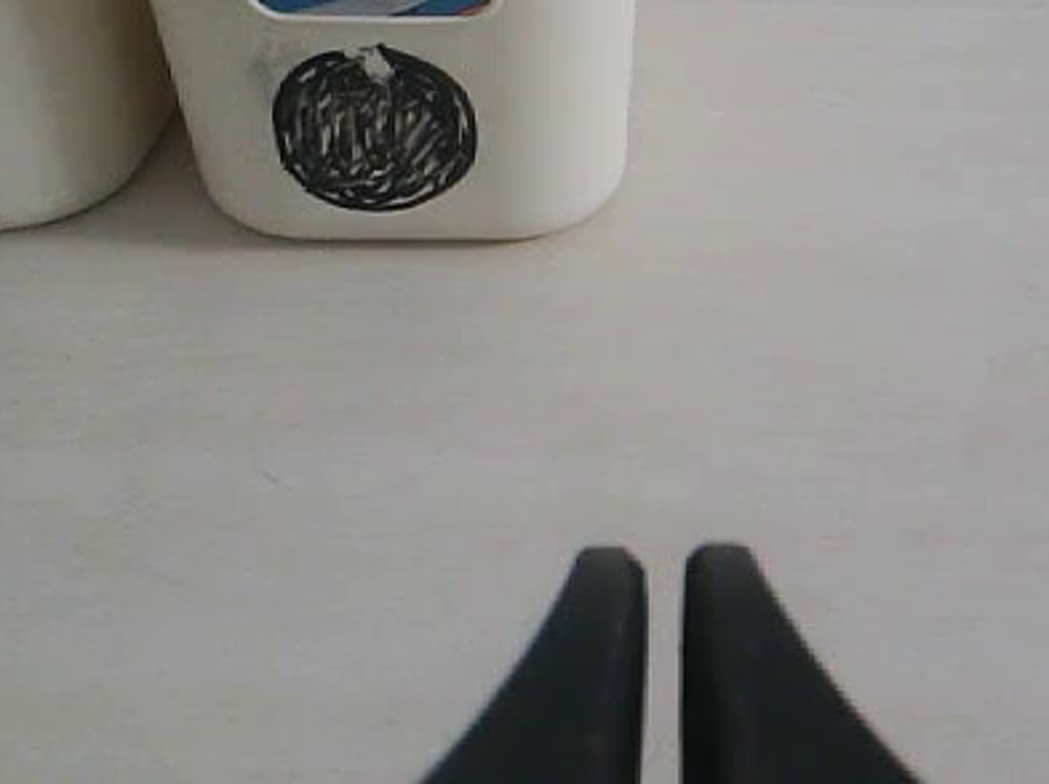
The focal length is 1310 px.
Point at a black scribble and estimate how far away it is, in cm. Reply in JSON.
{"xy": [375, 126], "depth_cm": 44.0}
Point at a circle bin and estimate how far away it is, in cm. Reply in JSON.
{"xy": [516, 89], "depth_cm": 43.6}
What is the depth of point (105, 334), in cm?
43.0
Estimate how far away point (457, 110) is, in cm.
43.8
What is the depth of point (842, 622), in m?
0.336
